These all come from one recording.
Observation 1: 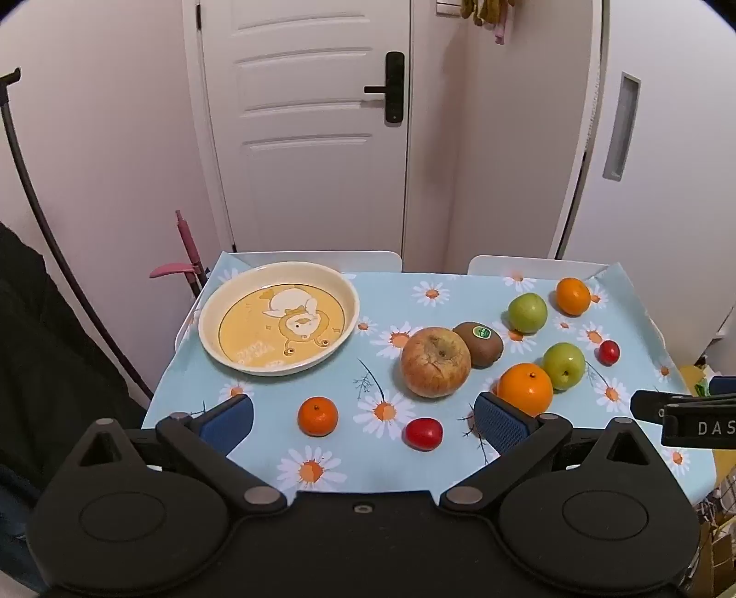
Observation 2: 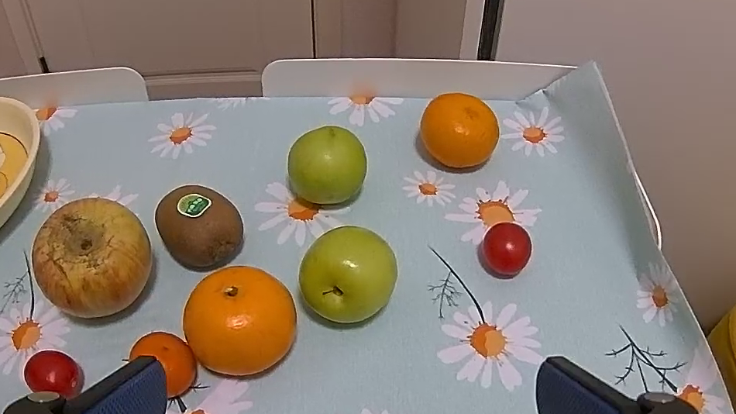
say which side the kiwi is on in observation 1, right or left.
Right.
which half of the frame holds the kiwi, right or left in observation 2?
Left.
